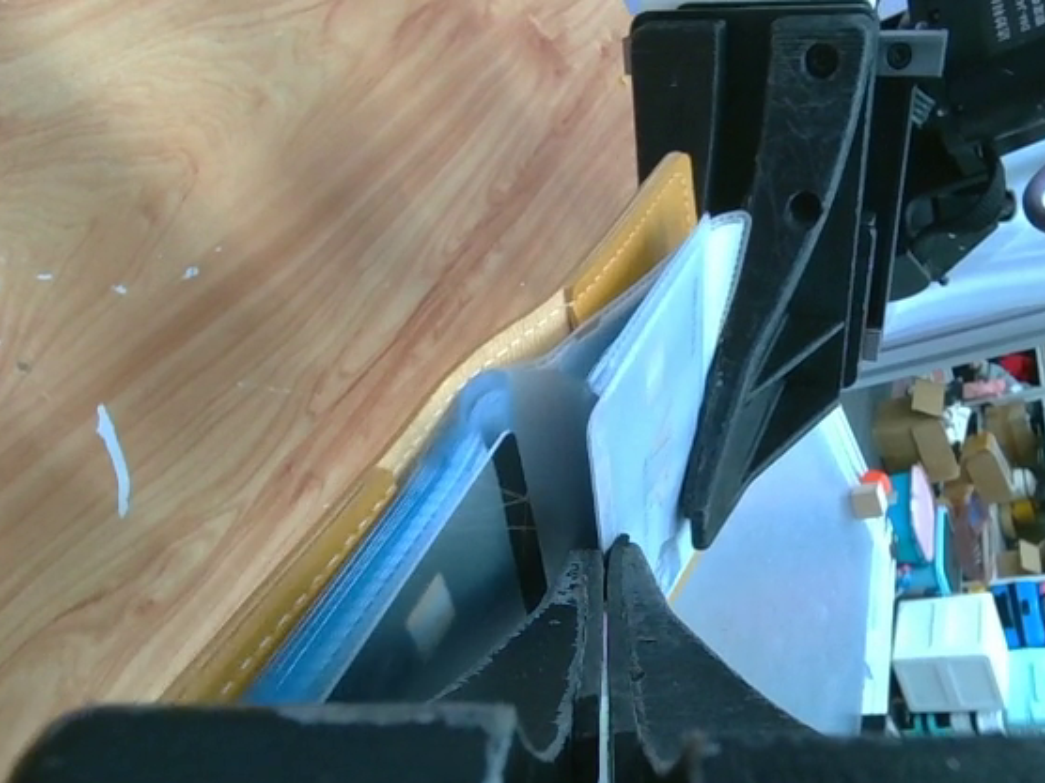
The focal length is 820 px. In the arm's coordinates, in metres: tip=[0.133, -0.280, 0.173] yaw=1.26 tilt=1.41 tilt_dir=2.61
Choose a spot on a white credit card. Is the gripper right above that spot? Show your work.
White credit card: at (647, 380)
Spot straight below the gripper: (146, 642)
Gap right in the image ~ -0.013 m (as if seen from straight overhead; perspective puts the point's pixel right of the landing spot)
Gap up in the image ~ 0.024 m
Image right, in the arm's axes = (cos(yaw), sin(yaw)) = (cos(1.26), sin(1.26)) = (0.306, 0.952)
Image up, in the arm's axes = (-sin(yaw), cos(yaw)) = (-0.952, 0.306)
Move = gap right * image right + gap up * image up = -0.013 * (0.306, 0.952) + 0.024 * (-0.952, 0.306) = (-0.027, -0.005) m
Target = tip + move = (0.133, -0.280) + (-0.027, -0.005) = (0.106, -0.285) m
Length of the move = sqrt((-0.027)**2 + (-0.005)**2) = 0.027 m
Lined up (within 0.02 m)? 0.027 >= 0.02, so no
